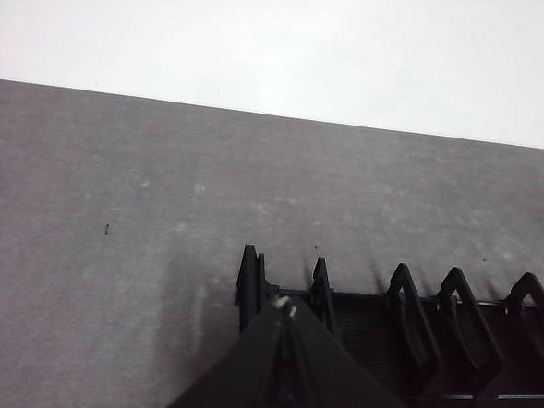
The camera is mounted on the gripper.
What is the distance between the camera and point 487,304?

around 45.9cm

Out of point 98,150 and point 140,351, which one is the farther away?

point 98,150

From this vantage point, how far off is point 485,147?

around 75.1cm

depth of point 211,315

around 40.4cm

